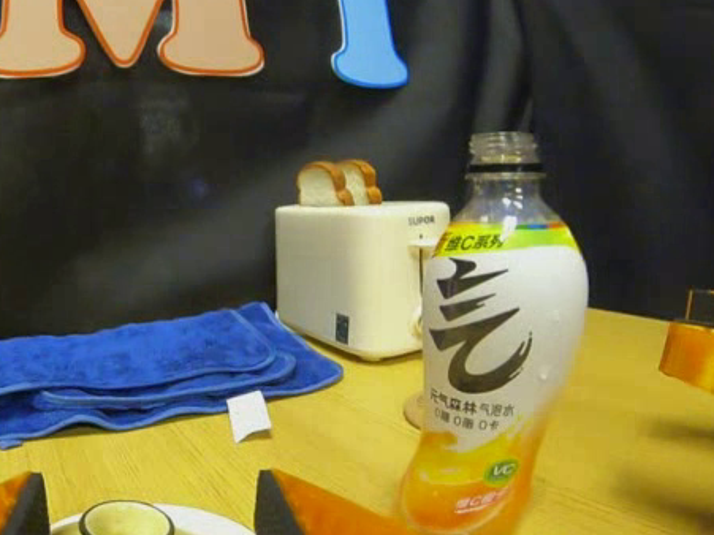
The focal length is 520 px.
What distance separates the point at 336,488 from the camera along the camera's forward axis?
0.30m

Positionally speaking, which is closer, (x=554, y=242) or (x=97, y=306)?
(x=554, y=242)

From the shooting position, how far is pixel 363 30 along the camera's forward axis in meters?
0.77

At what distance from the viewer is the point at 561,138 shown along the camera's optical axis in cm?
109.6

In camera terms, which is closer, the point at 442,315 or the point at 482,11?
the point at 442,315

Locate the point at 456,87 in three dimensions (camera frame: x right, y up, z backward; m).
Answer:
(0.215, 0.372, -0.912)

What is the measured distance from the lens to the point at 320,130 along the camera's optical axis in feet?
2.51

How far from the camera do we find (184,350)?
48.7 centimetres

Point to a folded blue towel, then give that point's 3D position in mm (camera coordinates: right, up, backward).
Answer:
(130, 374), at (-194, -111, -406)

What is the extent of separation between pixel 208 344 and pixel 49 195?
28.5 cm

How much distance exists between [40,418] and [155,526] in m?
0.28

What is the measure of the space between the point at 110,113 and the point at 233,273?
0.30 m

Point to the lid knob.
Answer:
(127,529)

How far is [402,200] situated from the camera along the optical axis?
86.5 cm

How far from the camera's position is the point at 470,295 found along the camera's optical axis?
0.633 feet

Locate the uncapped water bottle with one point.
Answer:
[494, 358]

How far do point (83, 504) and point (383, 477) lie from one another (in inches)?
7.60

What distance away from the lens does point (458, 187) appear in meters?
0.94

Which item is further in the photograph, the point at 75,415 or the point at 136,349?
the point at 136,349

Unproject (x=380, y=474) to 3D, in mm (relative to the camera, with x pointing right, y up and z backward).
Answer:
(27, -155, -320)
